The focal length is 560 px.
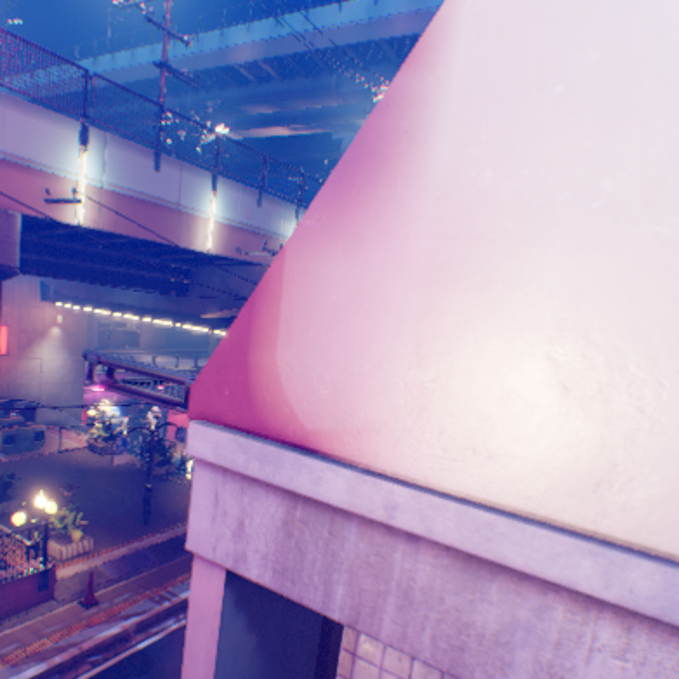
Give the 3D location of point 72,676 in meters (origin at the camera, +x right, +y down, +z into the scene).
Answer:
(-5.57, 7.02, 10.39)

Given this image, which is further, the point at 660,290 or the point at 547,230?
the point at 547,230

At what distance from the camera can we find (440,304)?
239 cm

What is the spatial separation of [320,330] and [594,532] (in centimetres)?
140

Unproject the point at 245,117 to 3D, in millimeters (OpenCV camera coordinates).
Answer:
(-8939, -20229, 53204)

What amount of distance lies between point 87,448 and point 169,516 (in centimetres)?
854

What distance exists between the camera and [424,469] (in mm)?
2401

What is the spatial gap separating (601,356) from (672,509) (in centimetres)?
57

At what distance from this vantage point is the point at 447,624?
7.57ft

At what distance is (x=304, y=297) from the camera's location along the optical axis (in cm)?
272

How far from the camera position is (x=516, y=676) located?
217 cm

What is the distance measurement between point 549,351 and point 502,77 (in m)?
1.06

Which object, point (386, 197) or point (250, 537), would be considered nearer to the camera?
point (386, 197)

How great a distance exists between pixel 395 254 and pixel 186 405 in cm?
156

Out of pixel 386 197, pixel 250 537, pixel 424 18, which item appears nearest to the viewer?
pixel 386 197

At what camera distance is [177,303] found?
77.0ft

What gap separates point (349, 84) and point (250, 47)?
7.58 metres

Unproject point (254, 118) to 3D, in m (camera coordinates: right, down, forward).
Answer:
(-8.06, -19.86, 52.72)

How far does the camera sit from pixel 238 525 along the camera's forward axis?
2.87 meters

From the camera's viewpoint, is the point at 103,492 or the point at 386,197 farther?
the point at 103,492

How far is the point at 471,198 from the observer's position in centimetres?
235

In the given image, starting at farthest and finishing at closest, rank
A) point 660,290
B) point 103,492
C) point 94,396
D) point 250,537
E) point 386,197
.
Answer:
point 94,396
point 103,492
point 250,537
point 386,197
point 660,290

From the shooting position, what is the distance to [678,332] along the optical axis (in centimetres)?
200
